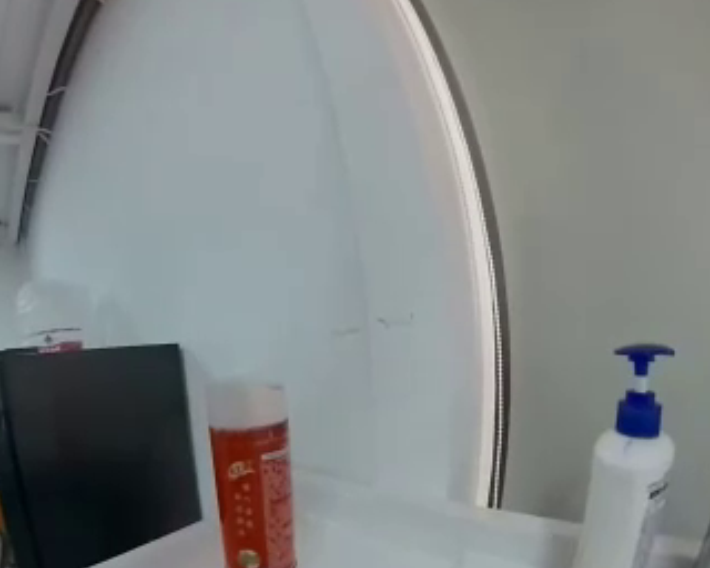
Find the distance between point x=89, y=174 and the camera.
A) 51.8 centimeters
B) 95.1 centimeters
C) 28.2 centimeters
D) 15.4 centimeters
B
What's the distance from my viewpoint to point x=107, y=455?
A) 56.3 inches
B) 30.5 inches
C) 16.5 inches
C
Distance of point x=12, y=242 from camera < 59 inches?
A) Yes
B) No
B
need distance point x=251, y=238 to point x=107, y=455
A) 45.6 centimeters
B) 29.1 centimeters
A
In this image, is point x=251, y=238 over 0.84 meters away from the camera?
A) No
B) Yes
A
